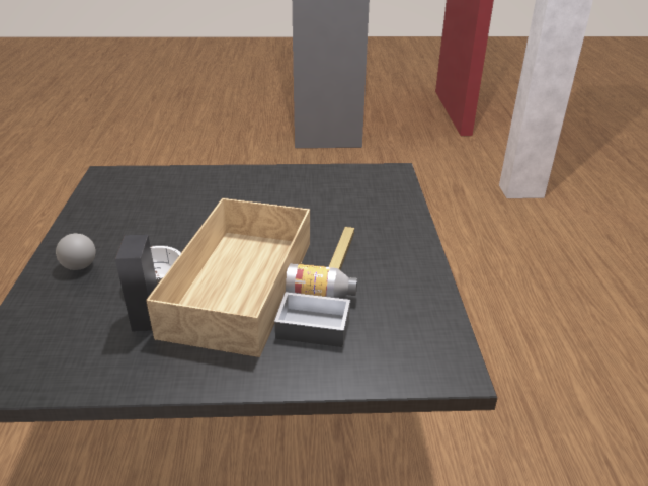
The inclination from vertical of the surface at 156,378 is 90 degrees.
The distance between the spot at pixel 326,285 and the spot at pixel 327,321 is 6.0 centimeters.
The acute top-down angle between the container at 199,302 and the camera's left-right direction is 77 degrees.
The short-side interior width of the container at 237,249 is 16.9 centimeters.
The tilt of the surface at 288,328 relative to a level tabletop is 89 degrees.
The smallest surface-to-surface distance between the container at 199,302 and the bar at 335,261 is 5.6 centimeters.
